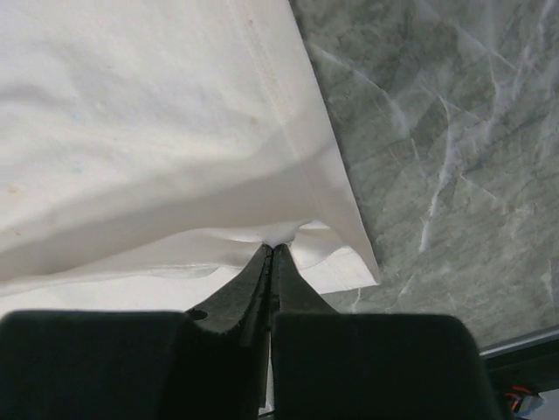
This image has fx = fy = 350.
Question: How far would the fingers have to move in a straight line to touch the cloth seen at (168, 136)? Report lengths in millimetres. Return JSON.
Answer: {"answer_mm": 74}

